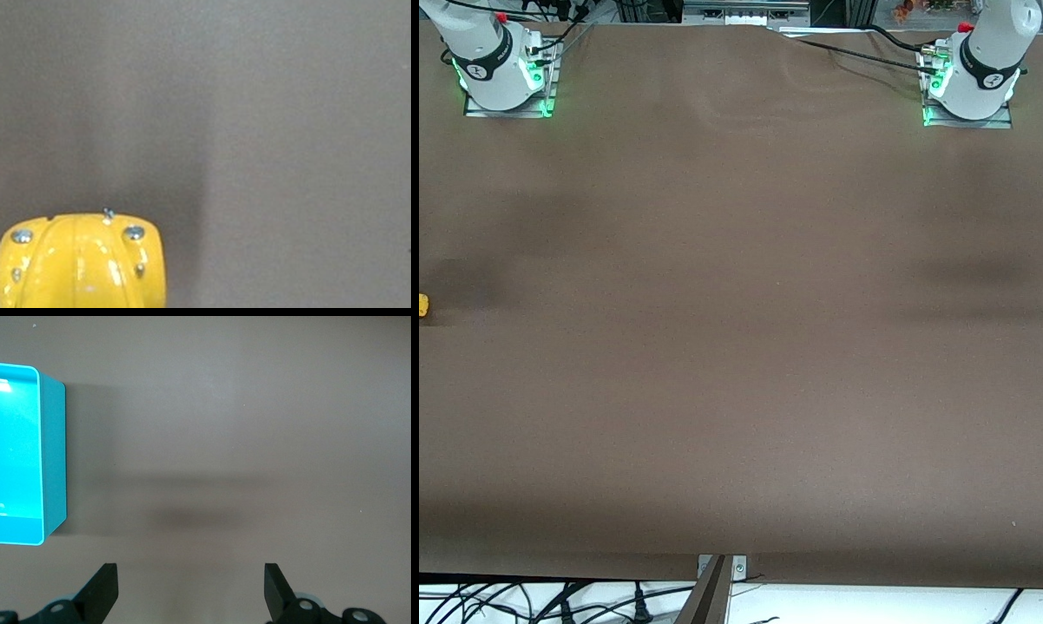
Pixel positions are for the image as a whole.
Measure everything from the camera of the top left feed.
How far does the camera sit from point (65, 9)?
16.6cm

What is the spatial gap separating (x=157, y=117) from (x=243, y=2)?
1.73 inches

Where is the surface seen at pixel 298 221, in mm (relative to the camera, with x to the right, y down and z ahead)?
(28, 21, 181)

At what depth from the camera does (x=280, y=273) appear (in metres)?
0.180

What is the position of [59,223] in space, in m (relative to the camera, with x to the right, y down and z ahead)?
(-0.039, 0.018, 0.147)

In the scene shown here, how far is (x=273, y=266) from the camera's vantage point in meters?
0.180

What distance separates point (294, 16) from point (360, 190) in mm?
58

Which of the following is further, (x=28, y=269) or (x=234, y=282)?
(x=234, y=282)

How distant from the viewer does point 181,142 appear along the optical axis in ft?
0.570

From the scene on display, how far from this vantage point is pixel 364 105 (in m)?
0.186

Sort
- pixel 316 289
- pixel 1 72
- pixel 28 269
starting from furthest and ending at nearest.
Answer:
pixel 316 289 → pixel 1 72 → pixel 28 269

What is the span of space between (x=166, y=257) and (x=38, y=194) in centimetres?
4.3

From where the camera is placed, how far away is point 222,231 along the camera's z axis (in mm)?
176

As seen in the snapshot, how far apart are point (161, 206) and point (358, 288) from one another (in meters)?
0.068

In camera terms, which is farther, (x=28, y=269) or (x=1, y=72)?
(x=1, y=72)

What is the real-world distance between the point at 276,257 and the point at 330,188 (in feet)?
0.090

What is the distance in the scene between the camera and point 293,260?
181 millimetres

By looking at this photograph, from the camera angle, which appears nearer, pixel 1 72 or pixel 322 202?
pixel 1 72

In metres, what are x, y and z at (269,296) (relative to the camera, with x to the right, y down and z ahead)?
(0.019, 0.045, 0.180)

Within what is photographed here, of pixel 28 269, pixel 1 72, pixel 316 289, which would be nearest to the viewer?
pixel 28 269

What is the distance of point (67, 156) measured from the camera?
166 mm

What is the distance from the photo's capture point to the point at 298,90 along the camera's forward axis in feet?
0.595

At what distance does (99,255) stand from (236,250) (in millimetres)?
51
